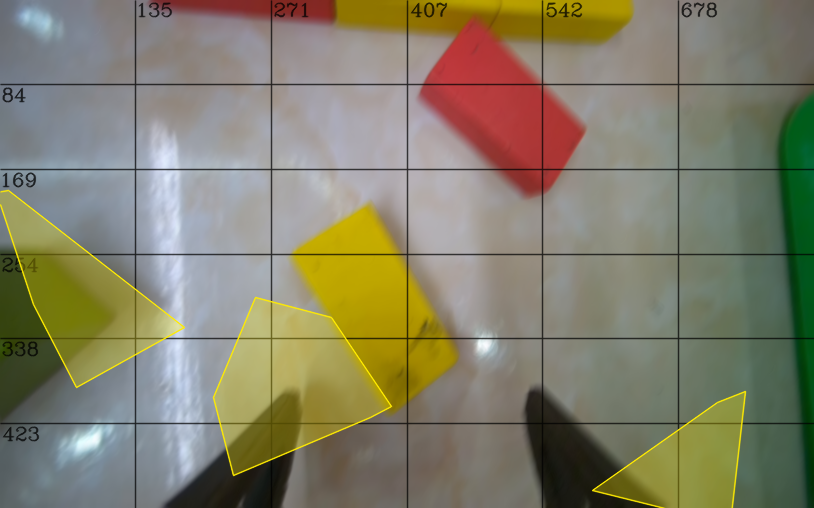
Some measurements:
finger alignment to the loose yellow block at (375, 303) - 0.5 inches to the left / 1.2 inches up
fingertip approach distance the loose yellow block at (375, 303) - 0.5 inches
